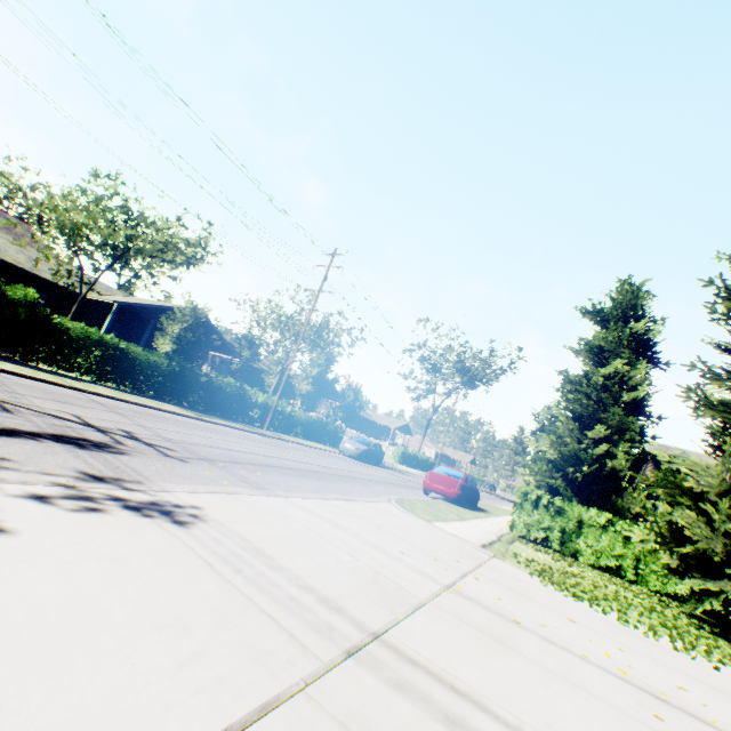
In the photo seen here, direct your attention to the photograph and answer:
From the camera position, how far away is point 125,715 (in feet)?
5.41

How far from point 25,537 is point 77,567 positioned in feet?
1.73

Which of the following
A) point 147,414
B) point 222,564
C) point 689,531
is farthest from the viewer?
point 147,414

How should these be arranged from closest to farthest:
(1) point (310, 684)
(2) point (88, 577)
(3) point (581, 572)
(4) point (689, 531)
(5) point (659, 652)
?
(1) point (310, 684) → (2) point (88, 577) → (5) point (659, 652) → (4) point (689, 531) → (3) point (581, 572)

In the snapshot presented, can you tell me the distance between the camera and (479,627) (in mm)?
4039

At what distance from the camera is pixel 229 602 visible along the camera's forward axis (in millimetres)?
2775

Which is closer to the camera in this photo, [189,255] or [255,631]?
[255,631]

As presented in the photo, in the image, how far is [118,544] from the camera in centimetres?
298

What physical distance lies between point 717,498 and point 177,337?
973 inches

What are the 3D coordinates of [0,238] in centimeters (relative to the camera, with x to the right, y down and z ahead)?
(-2462, -859, 2466)

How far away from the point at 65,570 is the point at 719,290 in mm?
14073

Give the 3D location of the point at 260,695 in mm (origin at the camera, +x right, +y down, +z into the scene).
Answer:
(-585, 1845, 2047)

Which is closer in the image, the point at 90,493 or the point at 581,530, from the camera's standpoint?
the point at 90,493

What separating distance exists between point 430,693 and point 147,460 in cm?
540

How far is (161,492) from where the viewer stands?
4.70 metres

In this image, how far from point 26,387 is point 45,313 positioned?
6.66m

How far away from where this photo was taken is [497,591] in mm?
5688

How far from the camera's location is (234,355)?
106ft

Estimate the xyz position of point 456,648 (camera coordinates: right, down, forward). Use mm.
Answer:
(842, 2622, 3391)

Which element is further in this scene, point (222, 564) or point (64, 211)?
point (64, 211)

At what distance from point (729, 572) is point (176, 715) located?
1155cm

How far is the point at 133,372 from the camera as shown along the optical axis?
16.2 meters

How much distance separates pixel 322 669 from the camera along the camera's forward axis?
2422 mm
